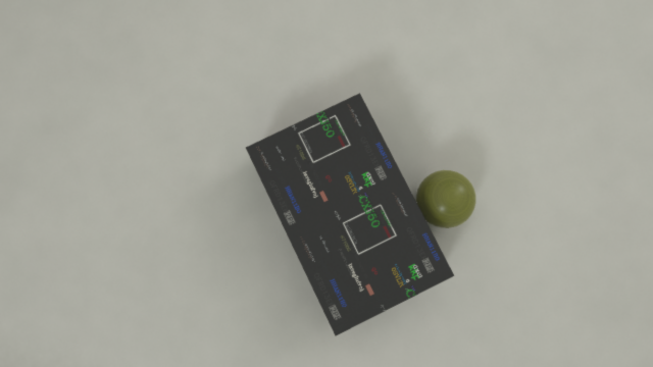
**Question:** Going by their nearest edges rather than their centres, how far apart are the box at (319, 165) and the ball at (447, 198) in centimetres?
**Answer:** 0.5

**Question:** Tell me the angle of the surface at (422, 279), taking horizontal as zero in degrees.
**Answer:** 0

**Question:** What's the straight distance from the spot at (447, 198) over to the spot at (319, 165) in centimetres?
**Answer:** 12.1

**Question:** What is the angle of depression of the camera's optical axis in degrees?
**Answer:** 82

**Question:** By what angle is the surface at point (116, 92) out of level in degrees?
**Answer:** 0

